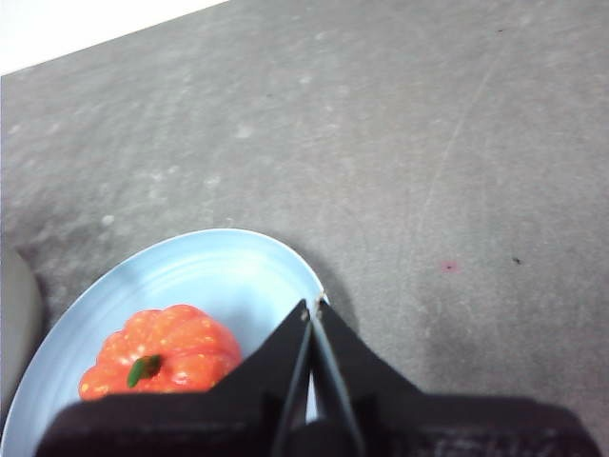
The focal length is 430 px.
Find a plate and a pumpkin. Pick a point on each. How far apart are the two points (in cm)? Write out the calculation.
Plate: pixel (244, 271), depth ~ 29.3 cm
Pumpkin: pixel (166, 357), depth ~ 20.5 cm
Difference across the image ~ 3.9 cm
Depth difference = 29.3 - 20.5 = 8.8 cm
Distance = sqrt(difference across the image**2 + depth difference**2) = sqrt(3.9**2 + 8.8**2) = 9.6 cm
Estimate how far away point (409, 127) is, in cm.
34.5
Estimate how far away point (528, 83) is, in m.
0.337
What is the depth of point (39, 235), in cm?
39.8
